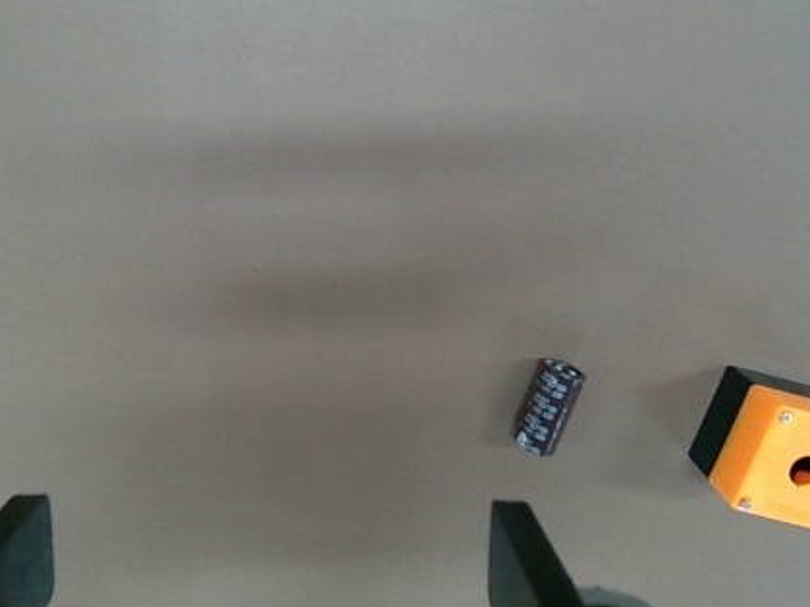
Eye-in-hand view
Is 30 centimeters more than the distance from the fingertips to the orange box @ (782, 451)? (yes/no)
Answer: No.
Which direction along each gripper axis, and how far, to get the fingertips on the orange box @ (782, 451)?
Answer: Right by 30.5 centimeters, down by 10.6 centimeters, forward by 29.6 centimeters.
